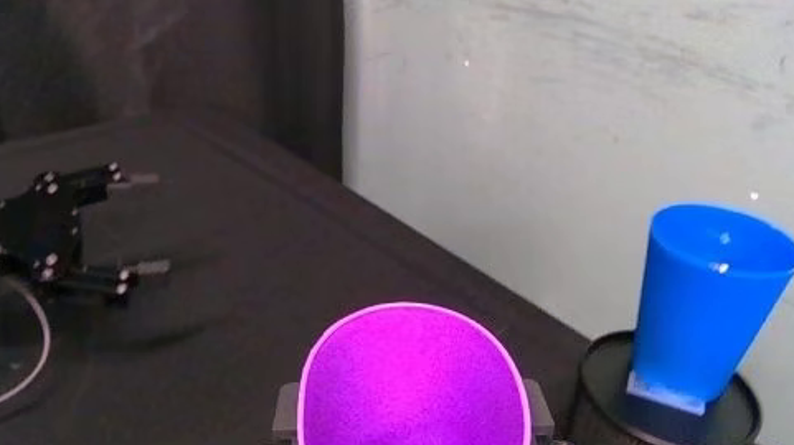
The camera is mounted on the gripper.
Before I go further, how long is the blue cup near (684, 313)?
9.3 centimeters
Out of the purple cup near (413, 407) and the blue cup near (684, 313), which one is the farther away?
the blue cup
